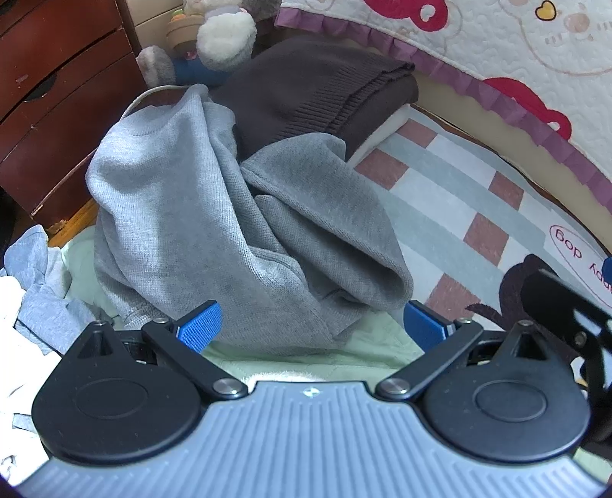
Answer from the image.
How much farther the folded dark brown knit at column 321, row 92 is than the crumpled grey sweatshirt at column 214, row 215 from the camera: 114 millimetres.
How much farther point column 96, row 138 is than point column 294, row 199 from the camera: 108 millimetres.
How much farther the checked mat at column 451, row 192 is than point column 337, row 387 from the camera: 366 millimetres.
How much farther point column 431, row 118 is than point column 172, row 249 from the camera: 244 millimetres.
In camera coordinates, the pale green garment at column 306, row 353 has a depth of 297 millimetres.
